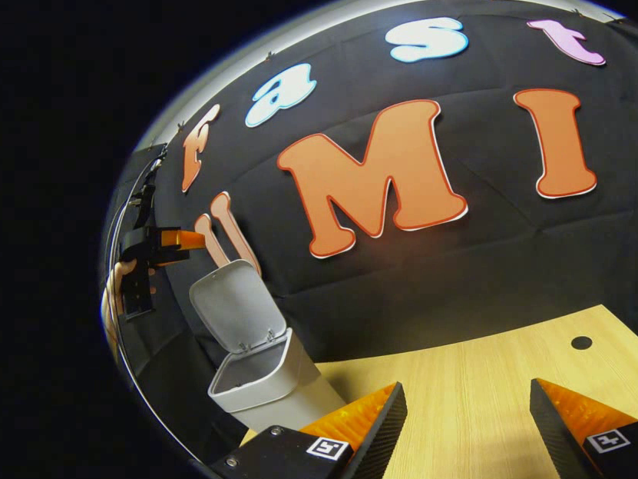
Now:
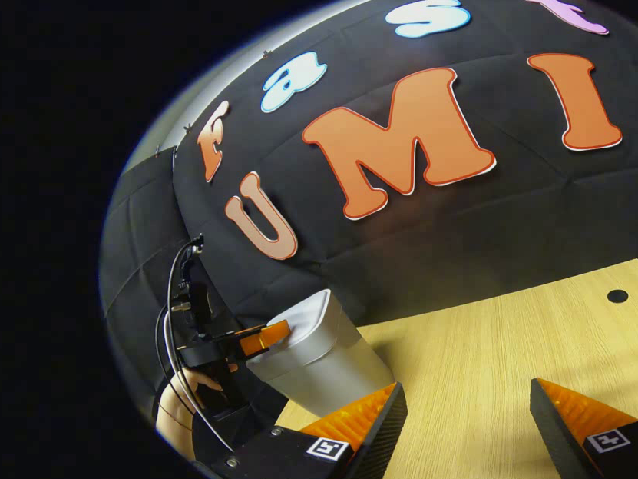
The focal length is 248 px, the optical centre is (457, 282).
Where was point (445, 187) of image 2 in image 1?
[414, 233]
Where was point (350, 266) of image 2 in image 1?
[313, 303]
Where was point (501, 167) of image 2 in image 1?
[472, 214]
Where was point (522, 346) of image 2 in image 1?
[485, 392]
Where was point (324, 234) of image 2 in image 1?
[289, 268]
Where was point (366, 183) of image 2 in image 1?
[335, 221]
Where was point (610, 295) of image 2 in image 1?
[574, 342]
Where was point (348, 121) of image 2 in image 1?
[325, 150]
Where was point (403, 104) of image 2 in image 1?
[381, 138]
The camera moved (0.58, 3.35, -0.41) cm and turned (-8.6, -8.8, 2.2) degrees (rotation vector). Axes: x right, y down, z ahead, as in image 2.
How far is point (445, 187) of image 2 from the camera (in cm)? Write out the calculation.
In image 1: (414, 233)
Lens distortion: too large to triangulate
Depth ≈ 48.0 cm
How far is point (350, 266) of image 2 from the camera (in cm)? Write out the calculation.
In image 1: (313, 303)
Lens distortion: too large to triangulate
Depth ≈ 61.0 cm
